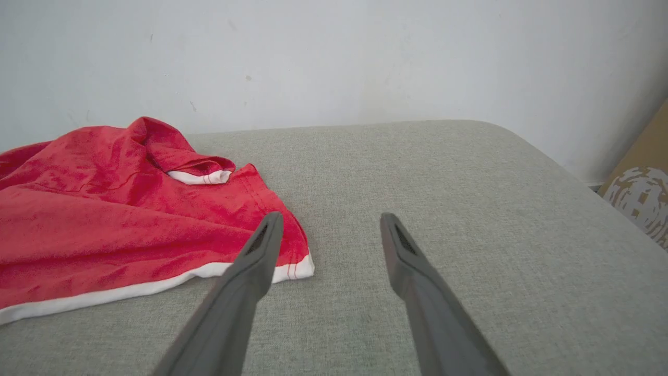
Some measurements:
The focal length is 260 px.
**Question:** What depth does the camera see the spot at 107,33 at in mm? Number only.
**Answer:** 435

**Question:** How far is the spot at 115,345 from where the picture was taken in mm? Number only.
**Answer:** 140

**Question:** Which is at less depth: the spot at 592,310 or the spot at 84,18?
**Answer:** spot at 592,310

